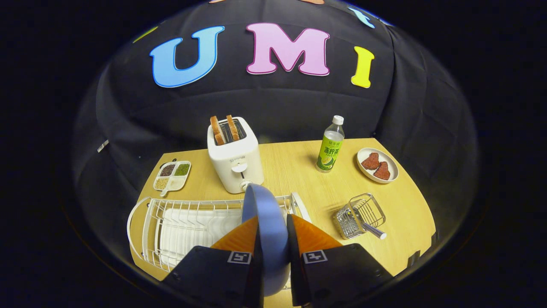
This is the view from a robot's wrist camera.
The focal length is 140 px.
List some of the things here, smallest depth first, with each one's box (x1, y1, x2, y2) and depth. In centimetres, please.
white toaster: [207, 117, 264, 194], 30.5 cm
bread slice: [210, 116, 225, 145], 31.1 cm
metal wire basket: [333, 193, 387, 240], 32.2 cm
bread slice: [227, 115, 239, 141], 32.3 cm
green plastic bottle: [316, 116, 344, 173], 36.4 cm
white divided tray: [153, 161, 191, 197], 38.2 cm
brown meat piece: [373, 161, 390, 180], 42.4 cm
brown meat piece: [361, 152, 380, 170], 47.2 cm
white round plate: [356, 148, 399, 184], 52.4 cm

